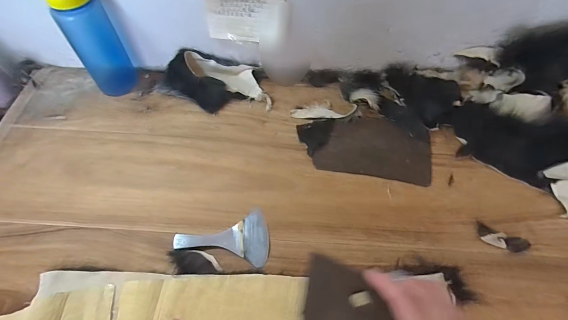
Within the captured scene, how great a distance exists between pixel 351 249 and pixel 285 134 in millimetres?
234

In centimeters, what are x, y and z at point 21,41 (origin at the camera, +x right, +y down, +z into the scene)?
(-53.7, -24.3, 57.0)

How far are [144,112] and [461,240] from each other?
596 mm

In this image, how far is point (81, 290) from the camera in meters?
0.38

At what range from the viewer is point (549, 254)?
457 mm

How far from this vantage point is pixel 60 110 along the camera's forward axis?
22.17 inches

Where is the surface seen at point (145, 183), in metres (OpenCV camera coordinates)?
(-0.232, 0.038, 0.479)

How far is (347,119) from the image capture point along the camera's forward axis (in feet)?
1.85

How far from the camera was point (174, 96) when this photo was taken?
1.905 feet

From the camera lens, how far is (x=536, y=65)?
1.727ft

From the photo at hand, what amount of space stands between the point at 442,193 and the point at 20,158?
2.371ft

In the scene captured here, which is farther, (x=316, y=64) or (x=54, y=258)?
(x=316, y=64)

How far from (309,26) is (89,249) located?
508 millimetres

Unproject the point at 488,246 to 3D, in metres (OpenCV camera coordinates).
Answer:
(0.304, 0.129, 0.457)

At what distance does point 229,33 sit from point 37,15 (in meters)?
0.37

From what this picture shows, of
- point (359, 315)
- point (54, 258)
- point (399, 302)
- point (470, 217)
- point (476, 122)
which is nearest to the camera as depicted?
point (399, 302)

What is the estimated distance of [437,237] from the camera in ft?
1.51

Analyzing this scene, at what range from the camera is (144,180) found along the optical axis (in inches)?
18.97

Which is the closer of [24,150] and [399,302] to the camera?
[399,302]

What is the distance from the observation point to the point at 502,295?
42.2 cm

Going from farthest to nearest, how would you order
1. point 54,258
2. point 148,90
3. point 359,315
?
point 148,90, point 54,258, point 359,315

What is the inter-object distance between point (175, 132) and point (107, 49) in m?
0.21
